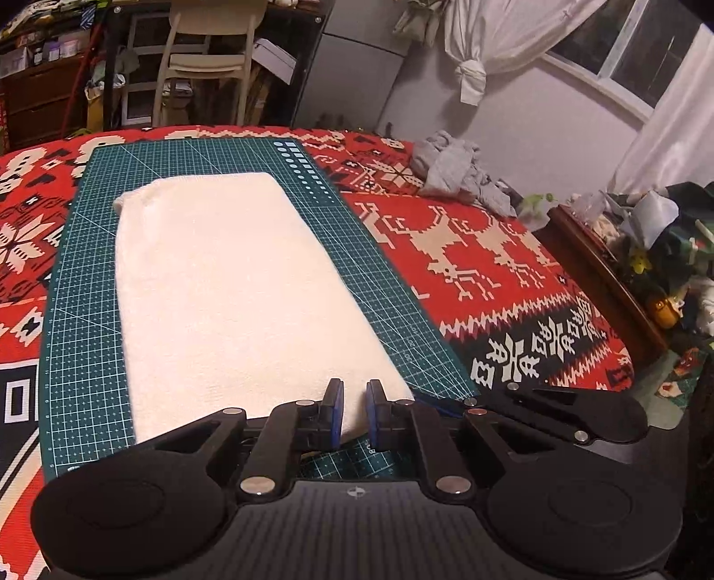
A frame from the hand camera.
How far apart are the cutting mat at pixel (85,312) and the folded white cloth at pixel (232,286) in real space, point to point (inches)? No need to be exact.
Best guess: 5 in.
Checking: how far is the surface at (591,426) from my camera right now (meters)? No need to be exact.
I'd say 0.13 m.
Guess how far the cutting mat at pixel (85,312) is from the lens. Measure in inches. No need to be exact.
It's 7 in away.
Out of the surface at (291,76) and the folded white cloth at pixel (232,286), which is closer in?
The folded white cloth at pixel (232,286) is closer to the camera.
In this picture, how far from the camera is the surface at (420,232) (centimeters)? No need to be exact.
Estimated at 37 cm.
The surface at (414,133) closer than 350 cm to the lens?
yes
